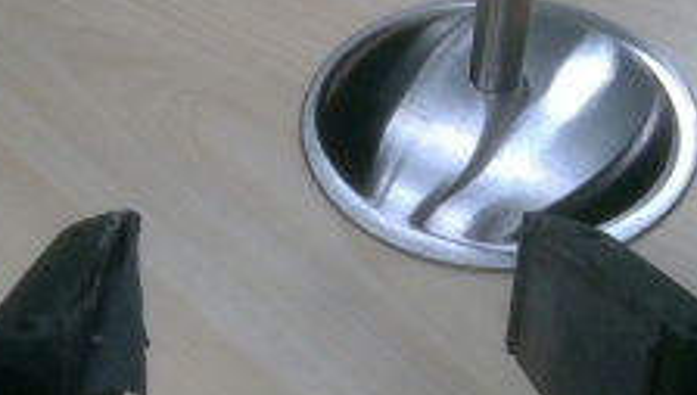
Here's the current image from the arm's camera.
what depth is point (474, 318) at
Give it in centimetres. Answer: From where the picture was taken, point (474, 318) is about 22.0 centimeters away.
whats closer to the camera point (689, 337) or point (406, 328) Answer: Looking at point (689, 337) and point (406, 328), the camera sits closer to point (689, 337).
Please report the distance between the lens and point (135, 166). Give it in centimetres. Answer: The range from the camera to point (135, 166) is 26.9 centimeters.
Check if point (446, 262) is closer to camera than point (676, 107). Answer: Yes.
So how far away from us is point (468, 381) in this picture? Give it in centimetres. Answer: Along the camera's viewing axis, point (468, 381) is 20.7 centimeters out.
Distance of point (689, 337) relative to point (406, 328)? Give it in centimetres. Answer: Point (406, 328) and point (689, 337) are 15.1 centimeters apart.
